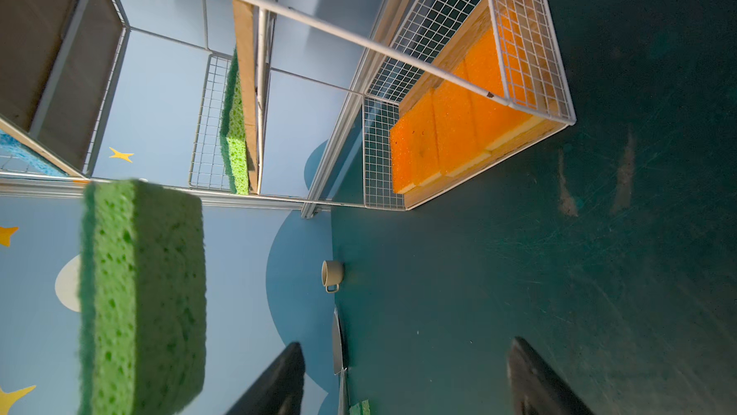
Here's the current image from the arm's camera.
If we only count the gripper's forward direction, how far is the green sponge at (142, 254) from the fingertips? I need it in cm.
4.4 cm
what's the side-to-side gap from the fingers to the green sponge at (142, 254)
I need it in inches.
4.8 in to the left
